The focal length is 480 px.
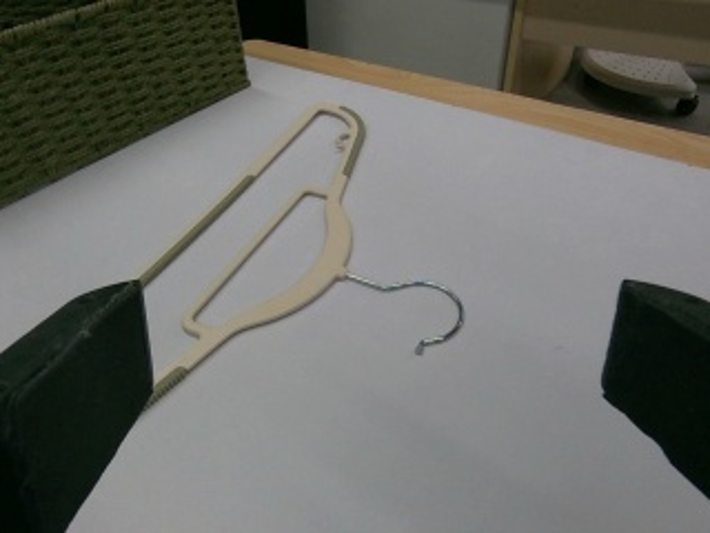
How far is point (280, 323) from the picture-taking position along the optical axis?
11.02 inches

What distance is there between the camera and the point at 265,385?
0.249 m

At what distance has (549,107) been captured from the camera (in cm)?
49.9

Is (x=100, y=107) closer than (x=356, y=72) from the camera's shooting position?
Yes

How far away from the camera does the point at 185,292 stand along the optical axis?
30.2cm

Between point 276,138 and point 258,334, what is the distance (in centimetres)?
23.1

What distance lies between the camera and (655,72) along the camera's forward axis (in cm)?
163.4

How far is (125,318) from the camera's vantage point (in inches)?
3.08

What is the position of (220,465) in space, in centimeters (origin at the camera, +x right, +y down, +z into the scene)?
(-6.2, 9.1, 21.9)

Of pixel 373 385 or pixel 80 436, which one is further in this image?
pixel 373 385

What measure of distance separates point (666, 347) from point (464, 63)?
1591 mm

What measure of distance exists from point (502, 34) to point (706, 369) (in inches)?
60.36

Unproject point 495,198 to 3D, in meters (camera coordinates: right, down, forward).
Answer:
(0.102, -0.049, 0.355)

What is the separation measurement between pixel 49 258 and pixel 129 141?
16.1 centimetres

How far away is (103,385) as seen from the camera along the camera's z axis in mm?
72

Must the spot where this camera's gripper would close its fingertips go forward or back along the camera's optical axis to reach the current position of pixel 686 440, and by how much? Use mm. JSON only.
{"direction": "back", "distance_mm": 35}

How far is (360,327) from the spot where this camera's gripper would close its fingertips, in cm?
16.4

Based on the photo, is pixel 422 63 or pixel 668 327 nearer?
pixel 668 327

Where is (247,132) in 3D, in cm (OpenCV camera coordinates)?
(-10.3, -12.8, 45.6)

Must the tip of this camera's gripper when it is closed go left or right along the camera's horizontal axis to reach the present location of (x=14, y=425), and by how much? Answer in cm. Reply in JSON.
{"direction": "left", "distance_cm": 4.3}

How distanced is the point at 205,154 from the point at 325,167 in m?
0.116

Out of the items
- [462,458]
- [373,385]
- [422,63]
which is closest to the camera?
[462,458]

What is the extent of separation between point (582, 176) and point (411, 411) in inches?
9.46

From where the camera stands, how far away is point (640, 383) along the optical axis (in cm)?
8.6

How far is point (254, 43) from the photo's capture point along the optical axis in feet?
2.195

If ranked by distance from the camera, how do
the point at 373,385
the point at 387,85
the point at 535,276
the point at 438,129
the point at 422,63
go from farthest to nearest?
the point at 422,63 > the point at 387,85 > the point at 438,129 > the point at 535,276 > the point at 373,385

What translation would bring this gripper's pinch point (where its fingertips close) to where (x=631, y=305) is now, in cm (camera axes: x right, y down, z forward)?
(4.5, 0.0, -2.7)
